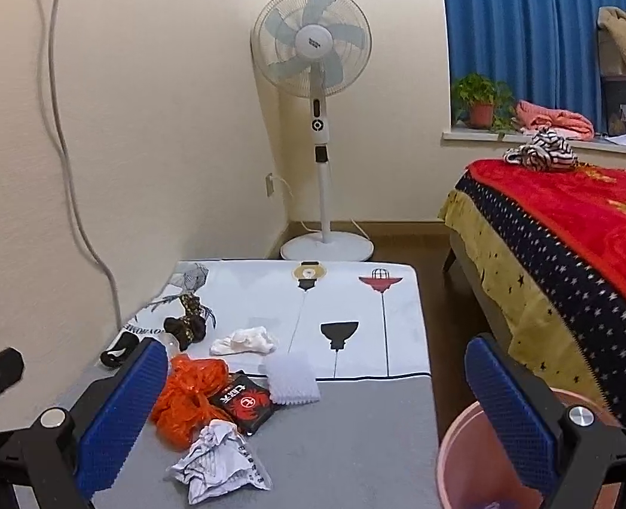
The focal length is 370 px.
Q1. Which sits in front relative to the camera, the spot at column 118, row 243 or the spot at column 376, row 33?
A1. The spot at column 118, row 243.

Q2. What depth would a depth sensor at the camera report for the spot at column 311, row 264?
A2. 71.6 centimeters.

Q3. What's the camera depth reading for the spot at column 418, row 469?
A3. 30.3 centimeters.

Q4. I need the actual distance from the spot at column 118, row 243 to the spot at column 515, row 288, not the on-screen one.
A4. 75.2 centimeters.

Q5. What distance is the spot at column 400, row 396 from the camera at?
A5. 40.0 centimeters.

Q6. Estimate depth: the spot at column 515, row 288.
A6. 67.0 centimeters.

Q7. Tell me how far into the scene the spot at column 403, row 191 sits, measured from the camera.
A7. 168.0 centimeters.

